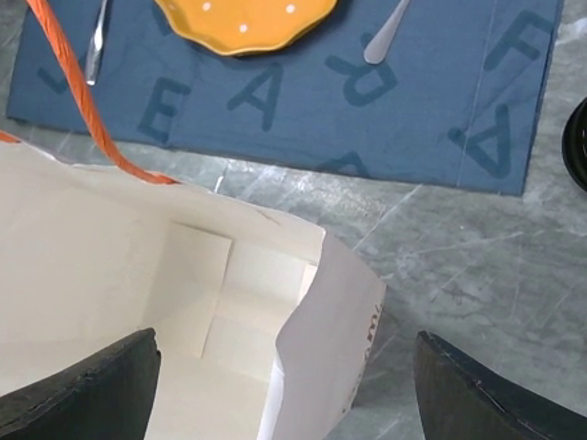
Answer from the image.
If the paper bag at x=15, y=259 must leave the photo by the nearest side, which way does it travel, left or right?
left
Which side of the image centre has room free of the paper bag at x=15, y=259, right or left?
right
